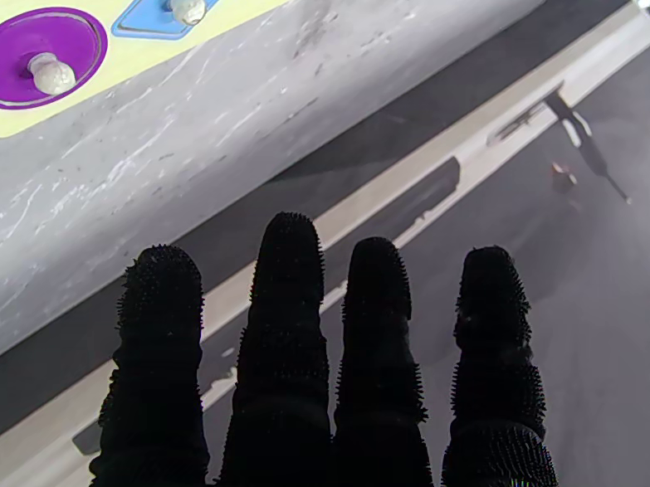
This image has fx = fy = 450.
What's the depth to the purple circle located at (35, 58), in cm? Return JSON.
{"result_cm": 17.1}

Which one's further back, pixel (417, 231) or pixel (25, 280)? Return JSON.
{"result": "pixel (417, 231)"}

depth from camera for pixel (448, 303)
(Unit: cm) Return JSON.
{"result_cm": 63.9}

What's the straight distance from the purple circle located at (35, 58) over to pixel (268, 157), in cm? Return JSON.
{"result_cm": 33.3}

At what distance from the camera does pixel (338, 302) appear, in cm? Return JSON.
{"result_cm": 58.8}

